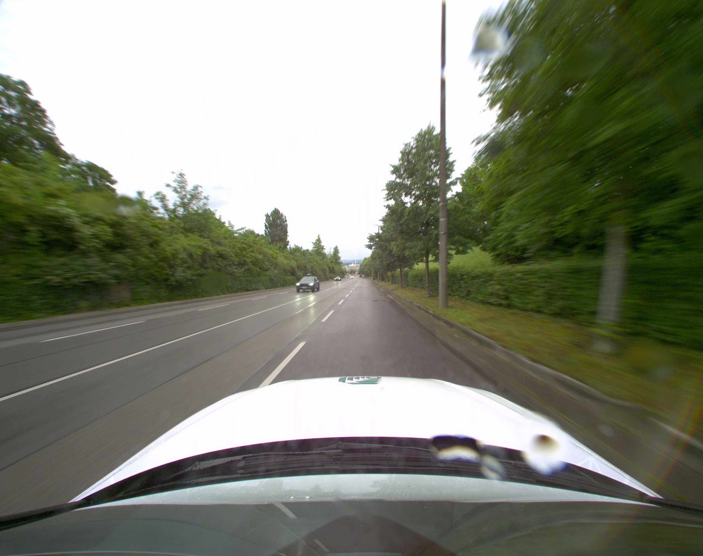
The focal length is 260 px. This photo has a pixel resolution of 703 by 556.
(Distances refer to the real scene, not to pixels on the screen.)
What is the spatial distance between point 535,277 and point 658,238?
191 inches

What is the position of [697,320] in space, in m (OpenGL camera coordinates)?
(4.04, -0.51, -3.12)

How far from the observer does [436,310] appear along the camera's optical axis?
29.3 ft

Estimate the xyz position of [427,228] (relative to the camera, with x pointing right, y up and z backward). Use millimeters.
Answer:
(3717, 2484, -13767)

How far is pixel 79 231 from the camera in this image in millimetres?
10981

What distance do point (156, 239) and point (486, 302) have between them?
18705 mm

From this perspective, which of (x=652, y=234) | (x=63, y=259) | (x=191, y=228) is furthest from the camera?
(x=191, y=228)

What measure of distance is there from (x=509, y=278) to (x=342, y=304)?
391 inches

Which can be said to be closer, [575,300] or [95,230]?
[575,300]

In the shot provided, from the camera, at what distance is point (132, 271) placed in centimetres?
1350

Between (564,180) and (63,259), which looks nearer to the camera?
(564,180)

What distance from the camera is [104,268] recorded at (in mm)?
11781

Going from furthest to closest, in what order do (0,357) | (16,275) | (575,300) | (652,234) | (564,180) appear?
(16,275) > (652,234) > (0,357) > (575,300) > (564,180)

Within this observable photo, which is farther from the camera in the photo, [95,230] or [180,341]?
[95,230]

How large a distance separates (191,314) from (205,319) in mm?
2017

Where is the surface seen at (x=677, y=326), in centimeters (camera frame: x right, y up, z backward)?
(409, -63, -336)

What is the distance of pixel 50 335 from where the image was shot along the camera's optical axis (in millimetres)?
7420

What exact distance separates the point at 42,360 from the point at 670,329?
10289 millimetres

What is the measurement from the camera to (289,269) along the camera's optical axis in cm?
4465

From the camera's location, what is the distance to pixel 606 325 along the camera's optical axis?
3.54 m

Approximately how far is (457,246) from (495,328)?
265 inches

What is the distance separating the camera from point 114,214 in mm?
13387

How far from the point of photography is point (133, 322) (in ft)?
31.1
